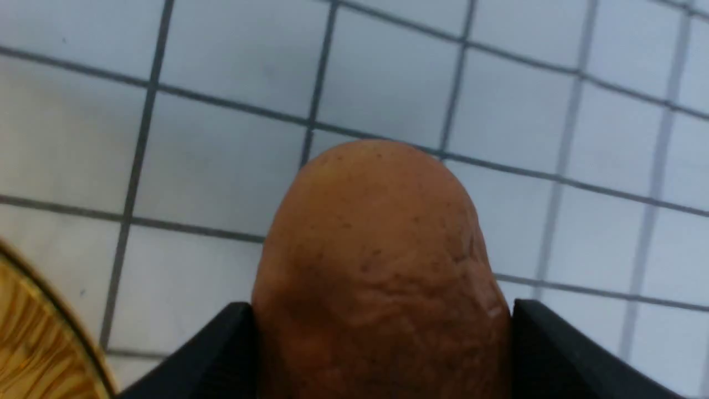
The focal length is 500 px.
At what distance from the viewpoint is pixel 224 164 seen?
0.17 meters

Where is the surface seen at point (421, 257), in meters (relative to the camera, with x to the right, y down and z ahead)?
(0.011, 0.010, 0.098)

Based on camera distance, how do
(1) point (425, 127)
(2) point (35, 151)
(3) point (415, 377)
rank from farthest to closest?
(1) point (425, 127), (2) point (35, 151), (3) point (415, 377)

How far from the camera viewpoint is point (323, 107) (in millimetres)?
179

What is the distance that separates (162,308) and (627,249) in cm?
18.9

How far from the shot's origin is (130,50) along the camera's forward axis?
6.31 inches

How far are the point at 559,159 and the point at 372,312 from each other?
0.14 meters

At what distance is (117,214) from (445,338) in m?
0.12

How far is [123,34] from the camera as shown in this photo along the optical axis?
0.523ft

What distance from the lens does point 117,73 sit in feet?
0.52

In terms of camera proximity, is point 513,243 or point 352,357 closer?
point 352,357

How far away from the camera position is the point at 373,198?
103mm

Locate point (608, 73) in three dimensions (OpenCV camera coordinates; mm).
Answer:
(105, -58, 218)

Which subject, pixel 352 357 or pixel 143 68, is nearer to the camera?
pixel 352 357

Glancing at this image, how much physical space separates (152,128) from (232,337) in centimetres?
9.2

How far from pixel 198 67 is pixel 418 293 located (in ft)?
0.38

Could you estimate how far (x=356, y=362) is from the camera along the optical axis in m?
0.10

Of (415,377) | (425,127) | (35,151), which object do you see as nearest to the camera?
(415,377)

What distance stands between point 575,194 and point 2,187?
8.09 inches

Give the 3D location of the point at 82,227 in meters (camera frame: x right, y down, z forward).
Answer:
(-0.087, 0.006, 0.156)

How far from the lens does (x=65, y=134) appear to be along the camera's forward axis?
0.507 feet

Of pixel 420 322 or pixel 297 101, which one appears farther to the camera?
pixel 297 101

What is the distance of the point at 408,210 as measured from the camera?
102 millimetres
